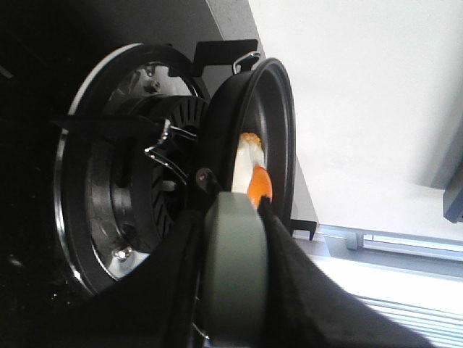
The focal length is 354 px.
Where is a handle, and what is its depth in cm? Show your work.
Position in the image: (230, 268)
Endpoints: (204, 268), (267, 275)
Apparent span = sqrt((267 - 204)^2 + (275 - 268)^2) = 63 px
True span: about 1.7 cm
Distance = focal length * true span / apparent span = 354 * 1.7 / 63 = 9.6 cm
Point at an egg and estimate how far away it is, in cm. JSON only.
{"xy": [249, 157], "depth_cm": 24.2}
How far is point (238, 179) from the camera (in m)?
0.230
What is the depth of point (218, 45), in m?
0.269
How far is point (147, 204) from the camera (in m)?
0.201
